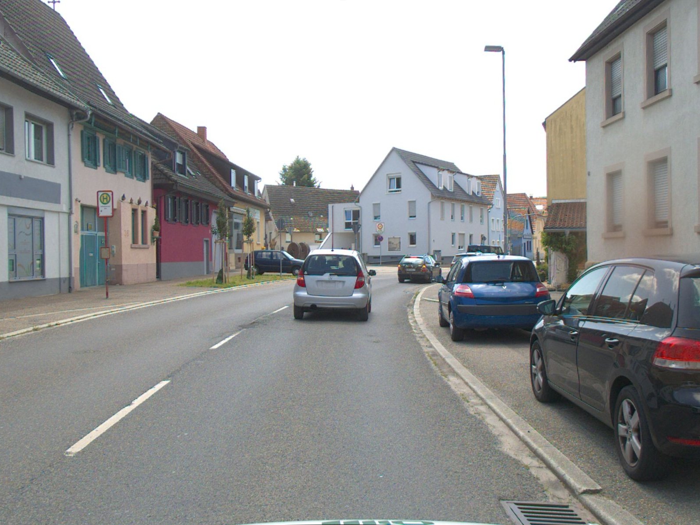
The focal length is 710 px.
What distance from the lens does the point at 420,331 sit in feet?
46.9

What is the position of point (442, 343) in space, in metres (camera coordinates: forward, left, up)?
(12.21, -1.58, -1.33)

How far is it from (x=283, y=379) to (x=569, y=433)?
365 cm

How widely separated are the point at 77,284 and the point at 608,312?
2201cm

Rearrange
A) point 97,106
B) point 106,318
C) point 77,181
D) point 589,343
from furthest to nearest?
point 97,106 > point 77,181 > point 106,318 > point 589,343

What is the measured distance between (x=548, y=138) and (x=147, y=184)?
1804 centimetres

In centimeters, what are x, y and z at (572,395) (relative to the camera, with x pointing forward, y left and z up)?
(689, -215, -123)

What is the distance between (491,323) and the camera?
1195 centimetres

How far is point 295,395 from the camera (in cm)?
771

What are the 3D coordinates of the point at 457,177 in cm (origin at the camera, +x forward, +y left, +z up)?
(7855, -1196, 896)

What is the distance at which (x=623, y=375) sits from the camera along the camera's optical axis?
519 centimetres

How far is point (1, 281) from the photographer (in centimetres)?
1949

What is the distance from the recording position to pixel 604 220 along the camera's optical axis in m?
19.7

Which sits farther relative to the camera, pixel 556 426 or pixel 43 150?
pixel 43 150

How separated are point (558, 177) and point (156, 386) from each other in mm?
25911

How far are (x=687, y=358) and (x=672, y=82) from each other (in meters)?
13.1

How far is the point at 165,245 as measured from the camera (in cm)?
3371

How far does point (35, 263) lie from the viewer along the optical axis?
21.6 metres

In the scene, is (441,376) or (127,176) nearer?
(441,376)

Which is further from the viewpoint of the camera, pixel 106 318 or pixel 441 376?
pixel 106 318

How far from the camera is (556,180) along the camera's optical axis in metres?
30.9

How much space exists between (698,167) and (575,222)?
37.2ft

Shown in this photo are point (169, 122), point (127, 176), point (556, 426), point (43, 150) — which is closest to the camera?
point (556, 426)
